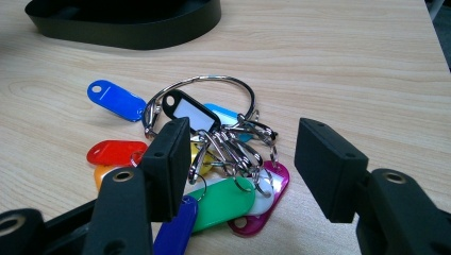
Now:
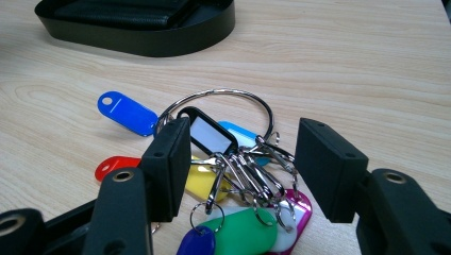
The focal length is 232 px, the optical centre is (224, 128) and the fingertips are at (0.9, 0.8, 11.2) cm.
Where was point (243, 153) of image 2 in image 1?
[225, 130]
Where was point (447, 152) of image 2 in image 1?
[416, 122]
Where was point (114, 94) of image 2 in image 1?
[103, 82]
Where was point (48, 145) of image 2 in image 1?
[42, 134]
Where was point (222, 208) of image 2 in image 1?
[205, 179]
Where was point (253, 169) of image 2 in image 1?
[235, 144]
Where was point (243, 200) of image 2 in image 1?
[224, 172]
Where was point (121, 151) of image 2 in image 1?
[112, 136]
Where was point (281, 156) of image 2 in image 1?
[261, 132]
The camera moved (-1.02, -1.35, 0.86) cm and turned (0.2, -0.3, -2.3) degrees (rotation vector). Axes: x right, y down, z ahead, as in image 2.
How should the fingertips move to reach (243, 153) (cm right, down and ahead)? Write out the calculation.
Same point in image 1: (225, 130)
Lens distortion: small
Corrected for the turn = (225, 130) rotated by (-0.2, 0.3, 2.3) degrees = (226, 131)
Shift in y = 131 − 153 = -22 px
Pixels from centre = 131 − 128 = 3 px
Depth = (focal length × move down − pixels from centre × move ahead) ÷ shift = (232 × (-1.35) − 3 × 0.86) ÷ (-22) = (-313.2 − 2.58) ÷ (-22) = -315.78 ÷ (-22) = 14.4 cm
Right of the camera = (x − centre x) × depth ÷ focal length = (243 − 224) × 14.4 ÷ 232 = 1.2 cm
Down from the camera = (y − centre y) × depth ÷ focal length = (153 − 128) × 14.4 ÷ 232 = 1.6 cm
From the fingertips = (right, down, depth) − fingertips = (1.2, 1.6, 14.4) − (0.9, 0.8, 11.2) = (0.3, 0.8, 3.2) cm
Is that point where the fingertips would close? no
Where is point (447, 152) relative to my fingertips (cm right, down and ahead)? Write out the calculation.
Same point in image 1: (416, 122)
Lens distortion: small
Corrected for the turn = (416, 122) rotated by (-0.2, 0.3, 2.3) degrees = (418, 131)
Shift in x = 418 − 447 = -29 px
Pixels from centre = 418 − 224 = 194 px
Depth = (focal length × move right − pixels from centre × move ahead) ÷ shift = (232 × (-1.02) − 194 × 0.86) ÷ (-29) = (-236.64 − 166.84) ÷ (-29) = -403.48 ÷ (-29) = 13.9 cm
Right of the camera ≈ 13.5 cm
Down from the camera ≈ 1.5 cm
From the fingertips = (right, down, depth) − fingertips = (13.5, 1.5, 13.9) − (0.9, 0.8, 11.2) = (12.6, 0.7, 2.7) cm
Is that point where the fingertips would close? no
